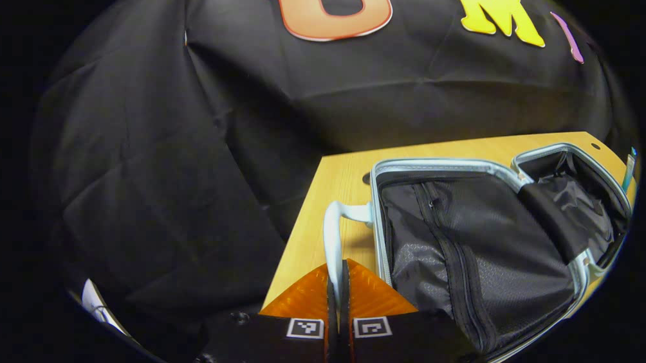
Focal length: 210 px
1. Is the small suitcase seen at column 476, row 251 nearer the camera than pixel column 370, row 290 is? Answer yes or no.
No.
